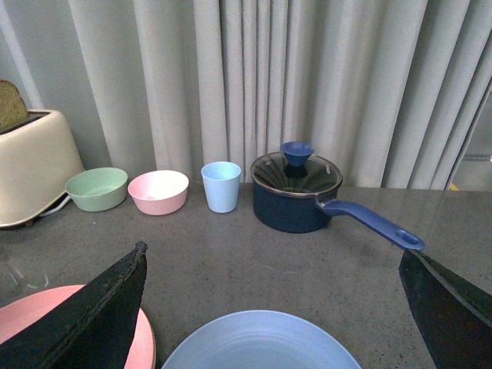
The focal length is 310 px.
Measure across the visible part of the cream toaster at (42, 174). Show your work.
Physical size ≈ 21.6 cm
Edges: (42, 109), (42, 214)
Size in the image = 214 - 109 = 105 px
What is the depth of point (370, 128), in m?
0.65
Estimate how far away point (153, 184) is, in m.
0.66
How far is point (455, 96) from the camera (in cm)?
57.5
